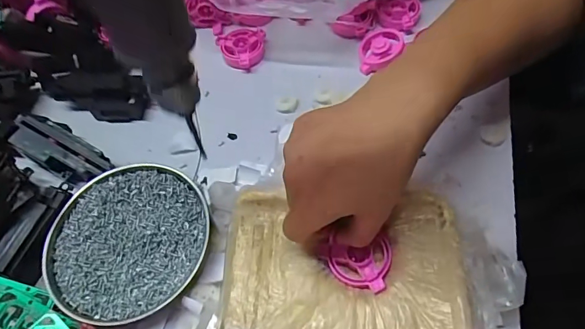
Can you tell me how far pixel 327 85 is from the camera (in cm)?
42.8

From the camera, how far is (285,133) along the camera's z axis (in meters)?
0.409

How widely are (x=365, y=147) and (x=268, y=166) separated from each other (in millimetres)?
154

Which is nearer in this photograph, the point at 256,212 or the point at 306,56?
the point at 256,212

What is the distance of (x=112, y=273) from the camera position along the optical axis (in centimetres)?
33.9

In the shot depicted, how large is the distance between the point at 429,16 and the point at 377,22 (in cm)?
6.4

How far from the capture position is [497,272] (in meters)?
0.291

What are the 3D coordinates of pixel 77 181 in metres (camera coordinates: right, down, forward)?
(-0.209, 0.017, 0.398)

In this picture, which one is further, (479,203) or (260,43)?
(260,43)

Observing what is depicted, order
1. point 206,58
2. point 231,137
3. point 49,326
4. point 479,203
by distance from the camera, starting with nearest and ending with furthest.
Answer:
point 49,326, point 479,203, point 231,137, point 206,58

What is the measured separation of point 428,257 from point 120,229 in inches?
10.09

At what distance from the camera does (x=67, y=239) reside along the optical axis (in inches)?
13.68

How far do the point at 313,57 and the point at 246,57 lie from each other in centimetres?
7.4

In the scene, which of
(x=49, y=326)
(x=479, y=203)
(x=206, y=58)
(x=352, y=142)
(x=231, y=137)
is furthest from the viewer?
(x=206, y=58)

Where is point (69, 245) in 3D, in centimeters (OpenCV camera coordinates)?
(-18.7, 6.8, 34.5)

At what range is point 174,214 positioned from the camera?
358 mm

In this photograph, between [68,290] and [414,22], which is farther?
[414,22]

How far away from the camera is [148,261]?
34.4 centimetres

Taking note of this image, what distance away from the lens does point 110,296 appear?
0.327m

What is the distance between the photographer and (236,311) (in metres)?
0.299

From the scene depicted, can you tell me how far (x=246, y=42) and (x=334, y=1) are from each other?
4.27 inches

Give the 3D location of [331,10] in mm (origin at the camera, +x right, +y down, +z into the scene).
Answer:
(39, -153, 407)

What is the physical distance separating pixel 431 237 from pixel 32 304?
30.9 cm
